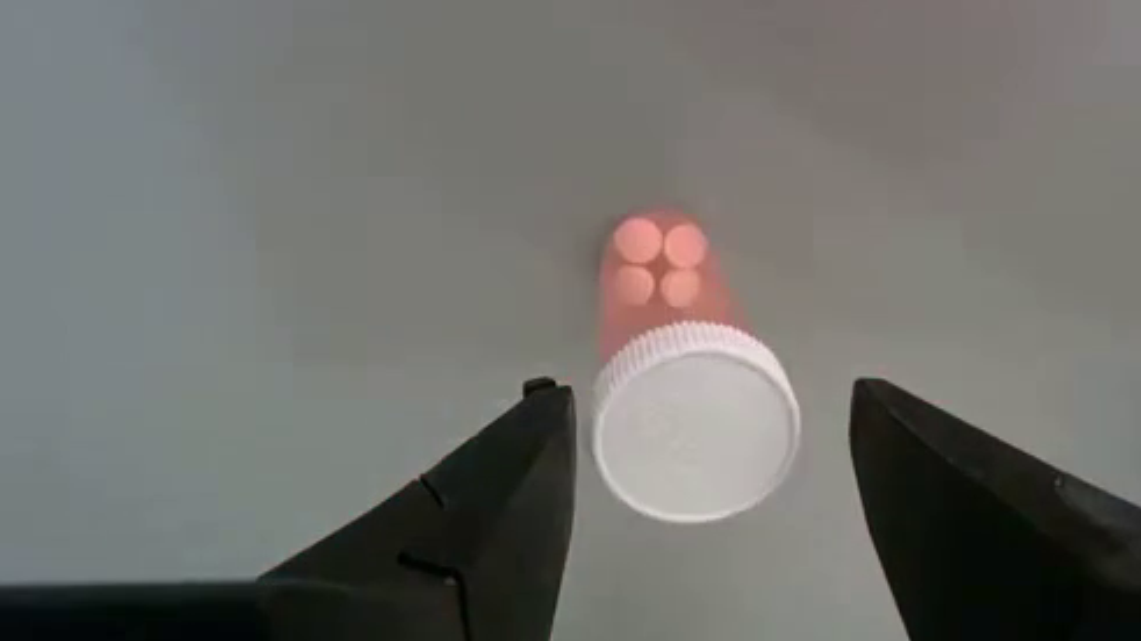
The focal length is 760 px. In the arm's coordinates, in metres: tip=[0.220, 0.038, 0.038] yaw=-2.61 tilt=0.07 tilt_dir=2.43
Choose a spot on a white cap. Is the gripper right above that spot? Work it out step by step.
White cap: pixel (693, 430)
Going straight down, the gripper lands at: (735, 428)
Error right in the picture ≈ -0.007 m
Error up in the picture ≈ 0.009 m
Picture right, in the arm's axes = (cos(yaw), sin(yaw)) = (cos(-2.61), sin(-2.61)) = (-0.862, -0.507)
Picture up, in the arm's axes = (-sin(yaw), cos(yaw)) = (0.507, -0.862)
Move = error right · picture right + error up · picture up = -0.007 · (-0.862, -0.507) + 0.009 · (0.507, -0.862) = (0.011, -0.004) m
New position = tip + move = (0.220, 0.038) + (0.011, -0.004) = (0.231, 0.034) m
Distance to move = √(0.011² + (-0.004)²) = 0.012 m
Lined up (within 0.02 m)? 0.012 < 0.02, so yes
